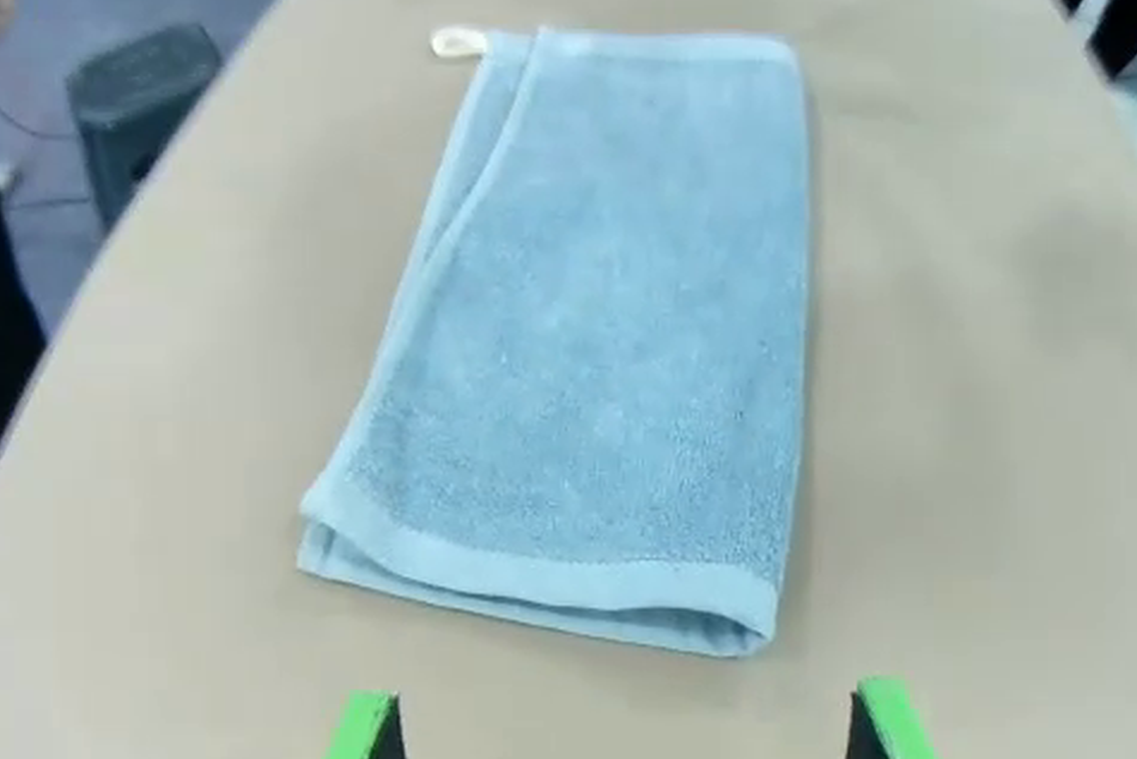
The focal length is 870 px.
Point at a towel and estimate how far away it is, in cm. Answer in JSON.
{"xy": [570, 446], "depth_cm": 32.5}
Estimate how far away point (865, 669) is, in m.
0.29
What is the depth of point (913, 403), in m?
0.35
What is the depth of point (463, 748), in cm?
26.4
